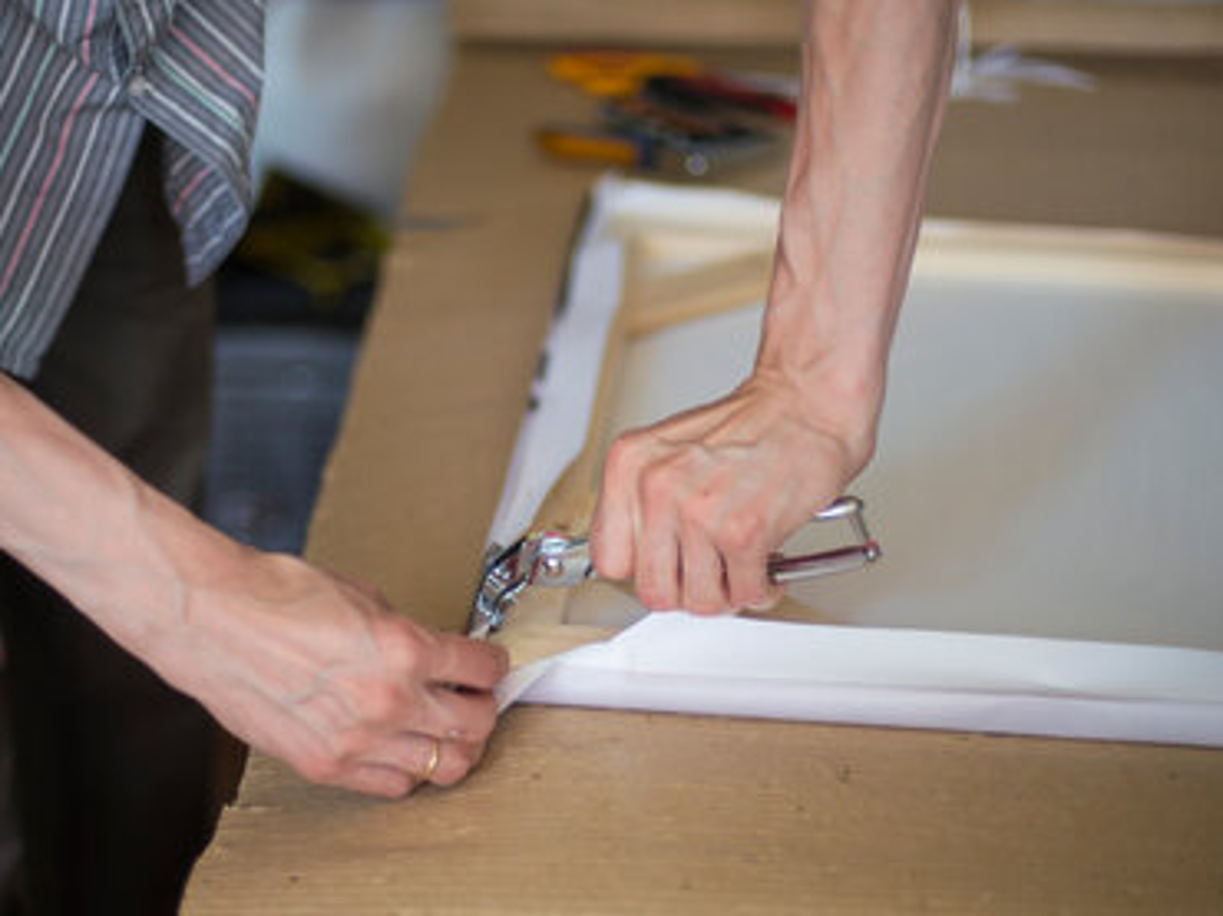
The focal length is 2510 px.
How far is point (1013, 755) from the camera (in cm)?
102.2
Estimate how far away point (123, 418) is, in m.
1.367
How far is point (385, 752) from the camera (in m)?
0.993
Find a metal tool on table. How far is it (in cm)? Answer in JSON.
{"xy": [580, 563], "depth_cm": 107.8}
